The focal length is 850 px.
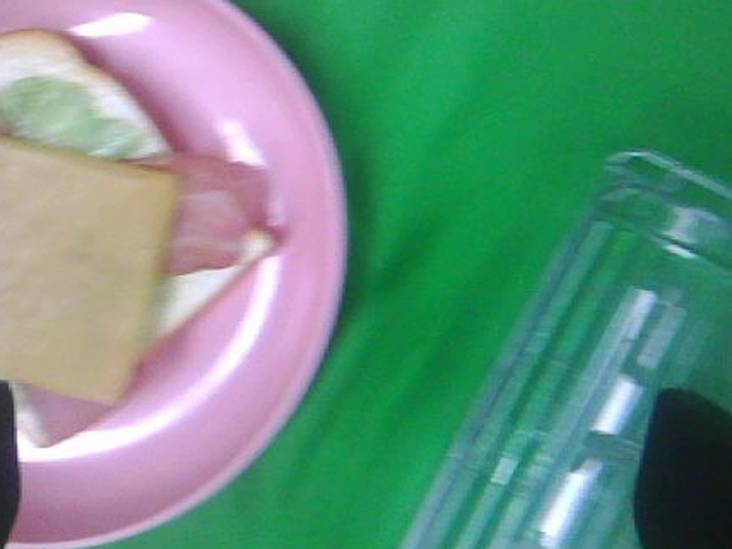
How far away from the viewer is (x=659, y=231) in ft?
1.08

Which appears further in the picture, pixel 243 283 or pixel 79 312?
pixel 243 283

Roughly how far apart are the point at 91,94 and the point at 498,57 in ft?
0.50

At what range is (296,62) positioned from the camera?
1.066 ft

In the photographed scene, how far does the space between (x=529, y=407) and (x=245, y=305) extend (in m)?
0.12

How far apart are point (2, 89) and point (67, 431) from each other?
12.4 centimetres

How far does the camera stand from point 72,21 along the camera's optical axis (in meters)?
0.31

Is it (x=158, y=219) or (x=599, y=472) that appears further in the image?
(x=599, y=472)

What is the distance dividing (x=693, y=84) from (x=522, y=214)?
0.08m

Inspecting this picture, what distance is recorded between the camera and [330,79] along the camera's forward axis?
1.069 feet

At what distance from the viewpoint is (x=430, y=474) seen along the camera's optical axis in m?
0.33

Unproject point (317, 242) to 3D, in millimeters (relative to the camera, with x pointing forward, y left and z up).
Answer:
(312, 18, 12)

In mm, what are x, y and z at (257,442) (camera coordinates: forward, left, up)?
(305, 38, -59)

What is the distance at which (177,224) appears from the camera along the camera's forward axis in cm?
29.8

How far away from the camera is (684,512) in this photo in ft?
0.36

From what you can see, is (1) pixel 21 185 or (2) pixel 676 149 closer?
(1) pixel 21 185

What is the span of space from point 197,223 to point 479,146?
0.11m

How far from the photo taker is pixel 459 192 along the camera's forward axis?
32.7 centimetres

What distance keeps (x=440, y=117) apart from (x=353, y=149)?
3.6 cm

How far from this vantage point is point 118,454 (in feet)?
1.07

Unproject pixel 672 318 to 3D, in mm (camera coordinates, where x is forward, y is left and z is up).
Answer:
(330, -115, -16)
